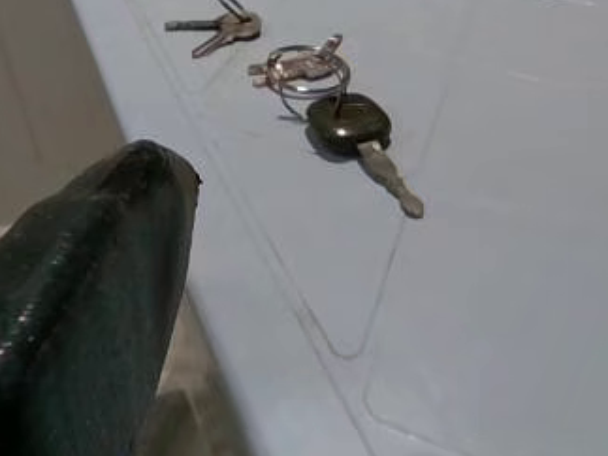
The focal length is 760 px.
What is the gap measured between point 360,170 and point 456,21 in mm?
155

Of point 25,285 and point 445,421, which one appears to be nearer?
point 25,285

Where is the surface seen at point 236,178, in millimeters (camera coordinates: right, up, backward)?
(-27, 20, -307)

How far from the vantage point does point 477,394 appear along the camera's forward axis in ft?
0.745

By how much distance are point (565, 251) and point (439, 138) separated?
0.081 meters

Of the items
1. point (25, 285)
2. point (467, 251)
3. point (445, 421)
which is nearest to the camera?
point (25, 285)

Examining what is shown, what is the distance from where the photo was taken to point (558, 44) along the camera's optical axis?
39.8 centimetres

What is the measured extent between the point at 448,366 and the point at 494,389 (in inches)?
0.60

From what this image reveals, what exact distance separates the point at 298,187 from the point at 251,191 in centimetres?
1.8

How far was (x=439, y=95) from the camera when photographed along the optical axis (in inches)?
13.92

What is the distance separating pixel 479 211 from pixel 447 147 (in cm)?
4.3

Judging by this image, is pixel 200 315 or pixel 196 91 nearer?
pixel 200 315

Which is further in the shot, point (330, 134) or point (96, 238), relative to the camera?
point (330, 134)

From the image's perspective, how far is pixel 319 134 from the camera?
318 mm

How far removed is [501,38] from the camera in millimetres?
401

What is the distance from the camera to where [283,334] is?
24.6 centimetres

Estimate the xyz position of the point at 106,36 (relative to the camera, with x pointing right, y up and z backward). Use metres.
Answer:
(-0.102, 0.100, -0.399)

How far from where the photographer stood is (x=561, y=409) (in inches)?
8.75

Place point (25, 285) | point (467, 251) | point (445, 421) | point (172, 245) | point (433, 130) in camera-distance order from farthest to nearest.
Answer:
point (433, 130), point (467, 251), point (445, 421), point (172, 245), point (25, 285)

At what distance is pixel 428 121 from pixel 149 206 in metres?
0.264

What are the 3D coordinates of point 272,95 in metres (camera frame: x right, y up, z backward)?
(-0.015, 0.062, -0.353)

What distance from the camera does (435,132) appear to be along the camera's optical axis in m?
0.330

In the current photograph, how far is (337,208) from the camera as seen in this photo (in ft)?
0.958
